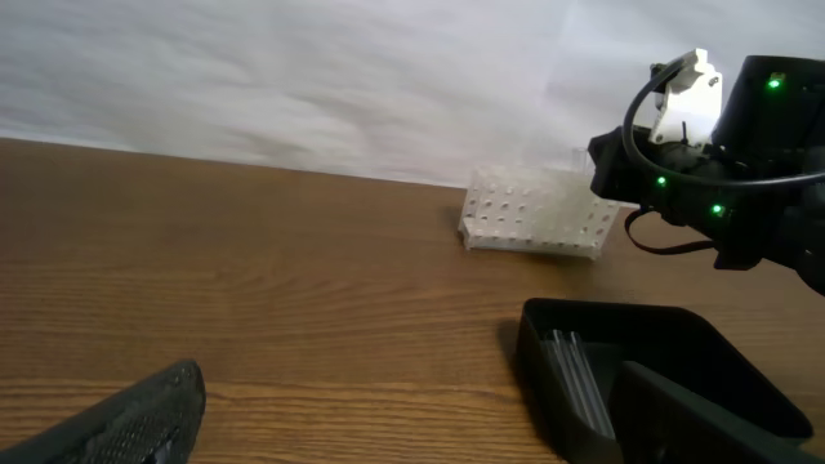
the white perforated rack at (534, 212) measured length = 181 millimetres
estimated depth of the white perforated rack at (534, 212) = 490 millimetres
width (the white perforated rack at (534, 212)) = 102 millimetres
